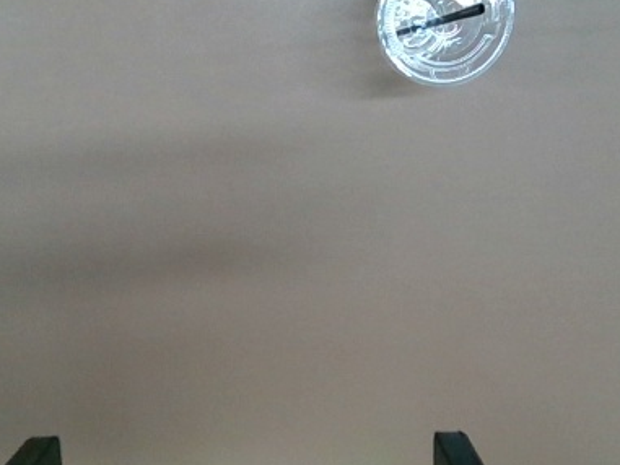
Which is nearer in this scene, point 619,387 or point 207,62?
point 207,62

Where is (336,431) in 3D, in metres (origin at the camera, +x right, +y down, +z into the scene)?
(0.029, 0.223, 0.711)

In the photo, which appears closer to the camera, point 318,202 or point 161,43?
point 161,43

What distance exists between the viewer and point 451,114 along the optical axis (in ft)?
1.992

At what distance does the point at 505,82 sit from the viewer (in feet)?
1.963

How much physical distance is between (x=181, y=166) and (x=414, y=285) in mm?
267

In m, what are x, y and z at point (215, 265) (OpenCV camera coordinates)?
(-0.098, 0.034, 0.651)

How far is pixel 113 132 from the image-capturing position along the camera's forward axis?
60.9 cm

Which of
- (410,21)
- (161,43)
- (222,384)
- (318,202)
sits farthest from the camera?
(222,384)

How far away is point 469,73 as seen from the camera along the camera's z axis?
0.465 metres

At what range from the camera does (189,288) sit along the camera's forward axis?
0.658 m

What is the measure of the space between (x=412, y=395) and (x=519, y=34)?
0.389 m

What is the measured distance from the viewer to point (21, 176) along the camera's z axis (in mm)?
621

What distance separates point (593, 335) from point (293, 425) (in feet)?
1.106

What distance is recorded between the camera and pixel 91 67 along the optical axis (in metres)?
0.590

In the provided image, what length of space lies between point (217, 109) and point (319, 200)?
135mm

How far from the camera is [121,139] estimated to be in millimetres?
611

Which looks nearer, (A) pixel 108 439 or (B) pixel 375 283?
(B) pixel 375 283

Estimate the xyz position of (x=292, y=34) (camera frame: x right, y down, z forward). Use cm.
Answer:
(-1.7, -18.5, 58.4)

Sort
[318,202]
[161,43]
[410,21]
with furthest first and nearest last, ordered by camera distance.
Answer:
[318,202]
[161,43]
[410,21]

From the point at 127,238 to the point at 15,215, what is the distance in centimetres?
11.7

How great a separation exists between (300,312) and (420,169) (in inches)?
7.64

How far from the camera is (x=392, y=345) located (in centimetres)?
67.9
